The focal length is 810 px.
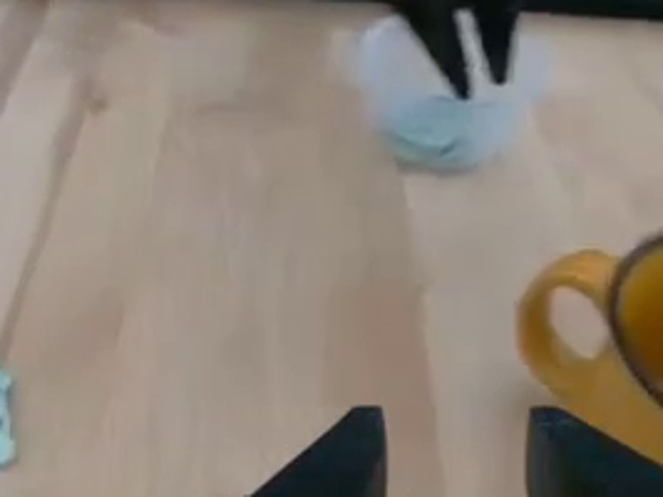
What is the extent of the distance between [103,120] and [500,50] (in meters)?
0.229

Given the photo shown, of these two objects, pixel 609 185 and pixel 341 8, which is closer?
pixel 609 185

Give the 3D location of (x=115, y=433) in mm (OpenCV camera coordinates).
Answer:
(-87, 75, 325)

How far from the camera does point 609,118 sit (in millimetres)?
519

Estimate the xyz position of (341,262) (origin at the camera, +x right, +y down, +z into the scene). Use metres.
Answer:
(0.006, 0.007, 0.406)

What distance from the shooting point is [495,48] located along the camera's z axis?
1.387ft

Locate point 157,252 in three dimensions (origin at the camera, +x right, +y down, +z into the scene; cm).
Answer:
(-8.5, 0.2, 40.2)

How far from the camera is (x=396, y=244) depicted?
418mm

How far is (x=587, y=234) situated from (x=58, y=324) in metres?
0.275

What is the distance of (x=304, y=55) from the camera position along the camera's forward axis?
54.7 cm

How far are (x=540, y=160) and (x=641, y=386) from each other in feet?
0.841

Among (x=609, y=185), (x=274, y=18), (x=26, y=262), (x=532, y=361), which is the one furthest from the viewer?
(x=274, y=18)

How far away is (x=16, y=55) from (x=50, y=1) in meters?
0.074

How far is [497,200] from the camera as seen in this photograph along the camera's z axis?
0.450 metres

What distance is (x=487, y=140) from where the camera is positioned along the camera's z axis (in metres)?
0.463

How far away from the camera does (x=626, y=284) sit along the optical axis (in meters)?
0.275

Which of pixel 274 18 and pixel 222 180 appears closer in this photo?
pixel 222 180

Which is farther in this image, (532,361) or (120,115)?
(120,115)

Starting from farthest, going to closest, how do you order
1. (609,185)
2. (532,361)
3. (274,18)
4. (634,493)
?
(274,18) > (609,185) > (532,361) > (634,493)

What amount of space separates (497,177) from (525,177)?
17mm

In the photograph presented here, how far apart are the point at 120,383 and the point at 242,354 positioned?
0.175 ft

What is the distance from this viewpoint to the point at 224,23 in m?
0.569

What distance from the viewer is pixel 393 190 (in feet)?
1.478
